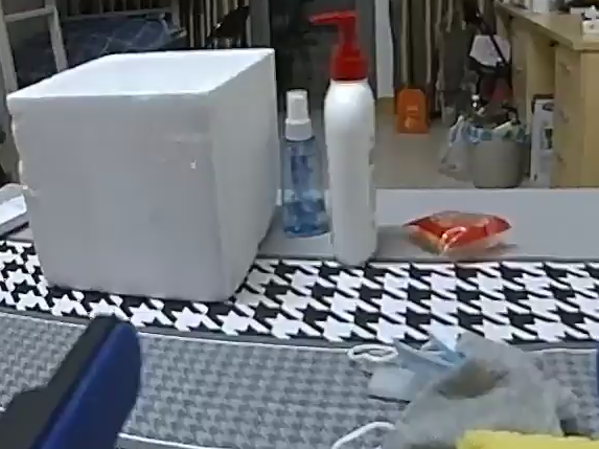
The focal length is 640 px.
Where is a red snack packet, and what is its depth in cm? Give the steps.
Pixel: (444, 231)
Opposite edges: (408, 234), (505, 234)
Size in pixels = 505 − 408 = 97 px
Physical size ≈ 8.4 cm
Depth = focal length × physical size / size in pixels = 640 × 8.4 / 97 = 55.4 cm
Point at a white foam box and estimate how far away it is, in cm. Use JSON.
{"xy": [147, 160], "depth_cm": 42.7}
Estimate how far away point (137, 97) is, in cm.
41.4
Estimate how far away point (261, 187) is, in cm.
53.9
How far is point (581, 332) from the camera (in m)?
0.405
